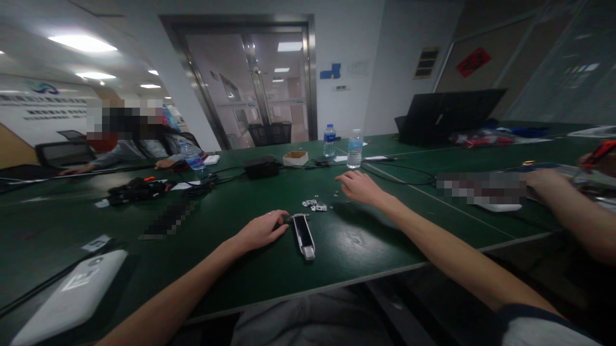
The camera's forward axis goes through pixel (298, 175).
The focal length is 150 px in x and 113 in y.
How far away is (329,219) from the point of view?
1.282 feet

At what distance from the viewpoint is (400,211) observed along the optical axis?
1.023 feet

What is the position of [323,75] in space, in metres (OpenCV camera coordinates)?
(0.390, -2.044, 2.350)

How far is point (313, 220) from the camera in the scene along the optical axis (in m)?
0.39

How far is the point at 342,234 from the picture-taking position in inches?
13.48

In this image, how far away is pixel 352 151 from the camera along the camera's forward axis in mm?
637

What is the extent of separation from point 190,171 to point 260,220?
31.71 inches

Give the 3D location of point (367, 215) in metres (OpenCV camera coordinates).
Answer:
(0.179, 0.139, 0.393)

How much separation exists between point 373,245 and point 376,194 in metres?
0.14

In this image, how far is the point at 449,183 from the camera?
19.04 inches

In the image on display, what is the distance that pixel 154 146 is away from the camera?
1184 mm

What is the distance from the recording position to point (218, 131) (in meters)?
2.63

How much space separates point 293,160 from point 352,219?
1.547 ft

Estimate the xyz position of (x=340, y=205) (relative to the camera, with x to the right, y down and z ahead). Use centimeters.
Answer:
(12.3, 11.6, 44.3)

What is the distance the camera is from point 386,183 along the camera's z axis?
1.832 feet
